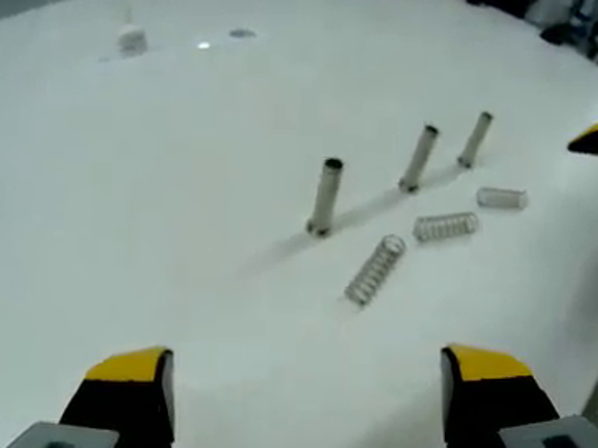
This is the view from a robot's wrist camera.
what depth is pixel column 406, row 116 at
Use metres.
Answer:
Maybe 0.359 m.
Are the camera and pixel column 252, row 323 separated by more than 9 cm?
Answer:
Yes.
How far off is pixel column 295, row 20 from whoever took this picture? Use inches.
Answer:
21.8 in from the camera.
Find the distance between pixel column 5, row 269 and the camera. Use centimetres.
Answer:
17.6 cm, roughly.
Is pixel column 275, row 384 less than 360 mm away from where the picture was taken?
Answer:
Yes.
